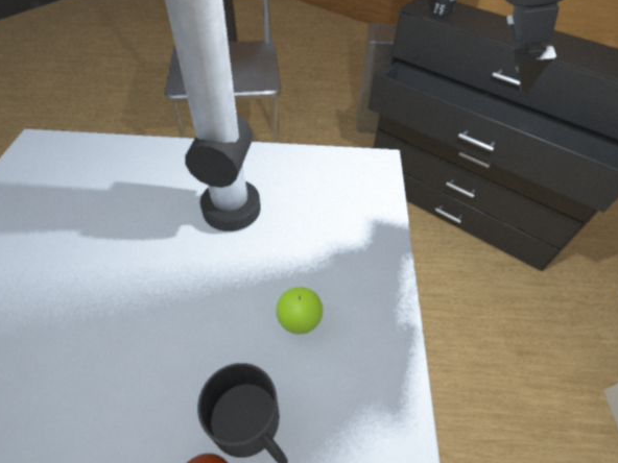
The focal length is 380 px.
(1) Checking: how far is the surface at (x=31, y=361) from my camera right now?
[1] 0.268 metres
[2] 0.537 metres
Solution: [2]
(2) Report the depth value at the surface at (x=184, y=143).
[1] 1.475 metres
[2] 4.464 metres
[3] 0.848 metres
[4] 2.566 metres
Solution: [3]
(3) the depth at the mug seen at (x=241, y=412)?
[1] 0.987 metres
[2] 0.499 metres
[3] 0.127 metres
[4] 0.252 metres
Solution: [2]
(4) Is it the surface at (x=231, y=22) or the surface at (x=90, y=372) that's farther from the camera?
[1] the surface at (x=90, y=372)
[2] the surface at (x=231, y=22)
Solution: [2]
